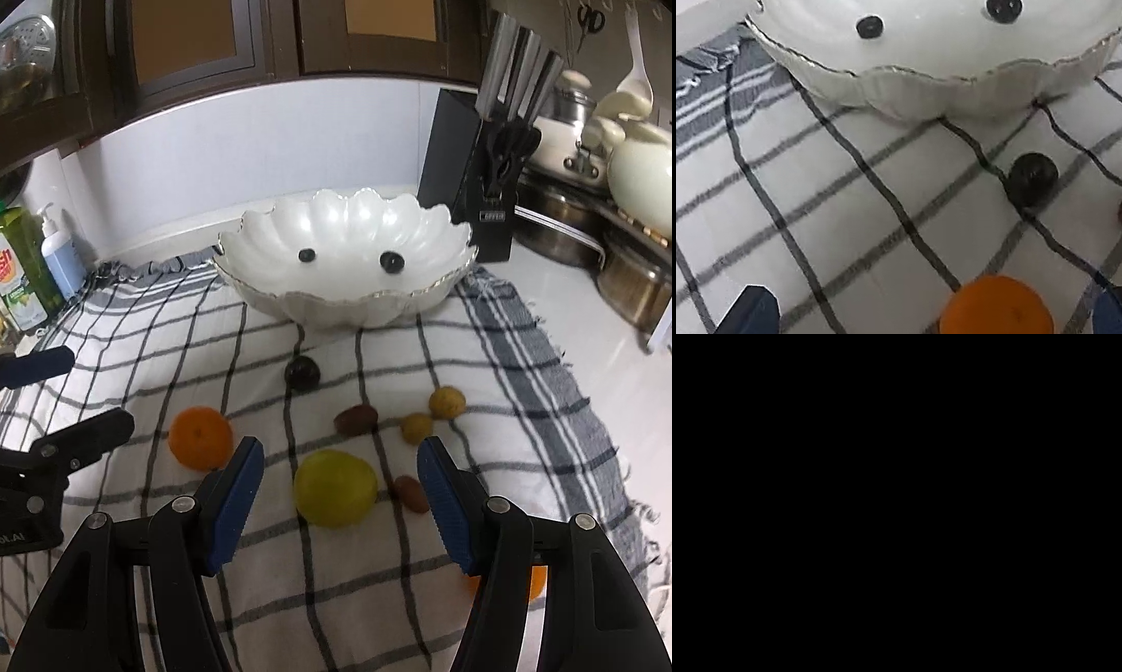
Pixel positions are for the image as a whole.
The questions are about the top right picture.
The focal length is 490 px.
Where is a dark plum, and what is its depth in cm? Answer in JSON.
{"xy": [1034, 177], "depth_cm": 25.1}
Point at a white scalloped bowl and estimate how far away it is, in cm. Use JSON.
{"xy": [982, 92], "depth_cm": 25.1}
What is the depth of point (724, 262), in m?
0.24
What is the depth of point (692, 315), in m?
0.22
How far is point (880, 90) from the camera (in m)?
0.25
